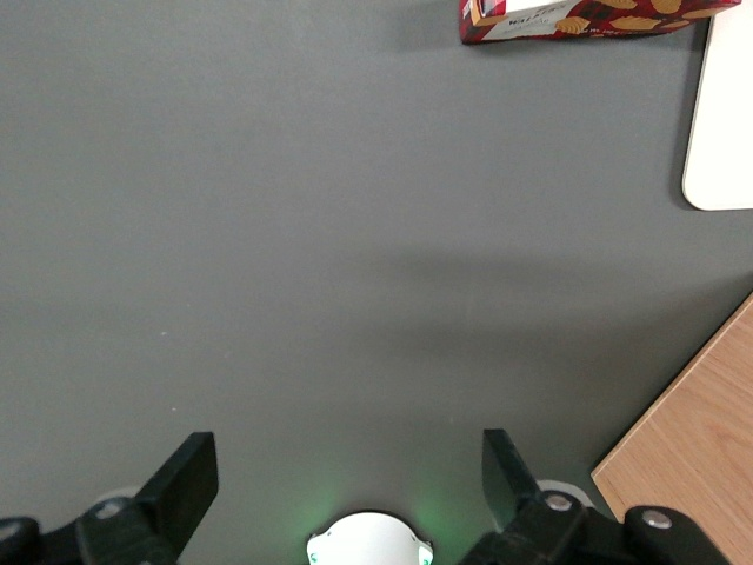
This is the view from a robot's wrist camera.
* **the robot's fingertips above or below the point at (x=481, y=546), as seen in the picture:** above
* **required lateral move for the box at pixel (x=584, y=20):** right
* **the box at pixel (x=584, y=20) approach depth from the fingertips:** 0.306 meters
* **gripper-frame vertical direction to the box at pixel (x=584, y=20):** up
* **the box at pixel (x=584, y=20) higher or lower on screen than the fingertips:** higher
